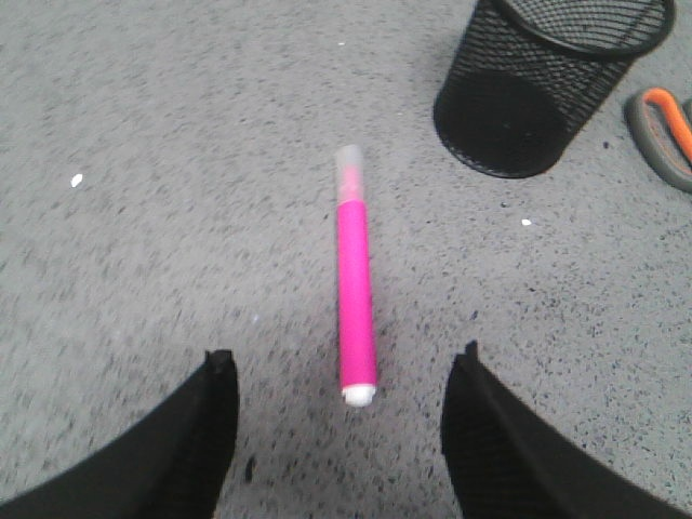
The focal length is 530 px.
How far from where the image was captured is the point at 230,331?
246 millimetres

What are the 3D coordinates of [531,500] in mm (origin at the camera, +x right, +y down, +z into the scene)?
(24, 34, 71)

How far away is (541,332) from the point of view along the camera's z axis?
10.30 inches

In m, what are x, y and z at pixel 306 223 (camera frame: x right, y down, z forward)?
(-0.021, -0.008, 0.277)

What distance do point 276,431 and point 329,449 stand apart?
2.4cm

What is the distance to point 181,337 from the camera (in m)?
0.24

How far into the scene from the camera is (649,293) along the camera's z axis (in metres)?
0.28

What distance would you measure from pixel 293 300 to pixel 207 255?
4.8 centimetres

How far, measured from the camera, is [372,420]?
235 millimetres

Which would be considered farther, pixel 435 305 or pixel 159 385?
pixel 435 305

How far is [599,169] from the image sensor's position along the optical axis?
31.4 cm

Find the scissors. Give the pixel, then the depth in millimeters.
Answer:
(662,132), 333 millimeters

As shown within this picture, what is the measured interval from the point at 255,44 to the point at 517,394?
0.820ft

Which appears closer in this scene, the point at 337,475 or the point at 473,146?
the point at 337,475

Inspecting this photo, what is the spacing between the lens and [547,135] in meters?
0.28

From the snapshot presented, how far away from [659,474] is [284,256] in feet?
0.64

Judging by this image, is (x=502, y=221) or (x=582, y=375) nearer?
(x=582, y=375)

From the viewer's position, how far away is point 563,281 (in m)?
0.28
